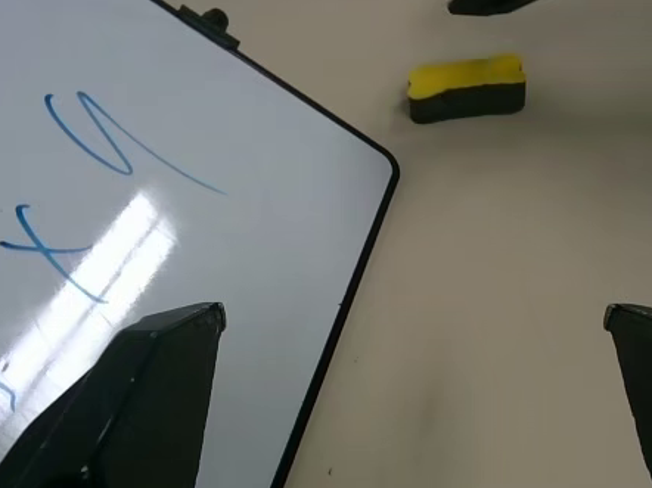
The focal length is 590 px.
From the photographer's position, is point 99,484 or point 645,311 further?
point 645,311

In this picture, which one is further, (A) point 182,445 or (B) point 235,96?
(B) point 235,96

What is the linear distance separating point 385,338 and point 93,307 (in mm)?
120

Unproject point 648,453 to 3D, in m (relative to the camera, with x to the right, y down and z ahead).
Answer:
(0.049, 0.032, 0.083)

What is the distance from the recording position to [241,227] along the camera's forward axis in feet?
0.819

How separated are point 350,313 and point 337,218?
46 millimetres

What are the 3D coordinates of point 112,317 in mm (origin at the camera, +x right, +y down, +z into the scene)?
(-73, 26, 205)

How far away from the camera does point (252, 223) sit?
0.254m

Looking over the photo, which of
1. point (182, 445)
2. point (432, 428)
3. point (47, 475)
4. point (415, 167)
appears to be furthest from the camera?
point (415, 167)

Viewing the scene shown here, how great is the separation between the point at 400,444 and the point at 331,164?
142mm

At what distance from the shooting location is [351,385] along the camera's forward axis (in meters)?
0.241

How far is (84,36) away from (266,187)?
0.321 ft

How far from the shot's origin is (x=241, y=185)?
0.852 feet

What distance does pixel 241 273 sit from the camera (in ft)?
0.785

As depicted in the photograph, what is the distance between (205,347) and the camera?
9.4 centimetres

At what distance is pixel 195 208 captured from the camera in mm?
243

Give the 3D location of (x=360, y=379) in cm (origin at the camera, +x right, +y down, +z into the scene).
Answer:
(1.5, 5.8, 24.3)

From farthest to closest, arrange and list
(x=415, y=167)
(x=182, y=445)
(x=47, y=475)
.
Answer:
(x=415, y=167) → (x=182, y=445) → (x=47, y=475)

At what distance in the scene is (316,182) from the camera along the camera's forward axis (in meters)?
0.284

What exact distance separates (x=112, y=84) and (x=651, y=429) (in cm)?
23.6

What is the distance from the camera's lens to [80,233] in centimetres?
21.4

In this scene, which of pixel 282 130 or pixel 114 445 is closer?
pixel 114 445
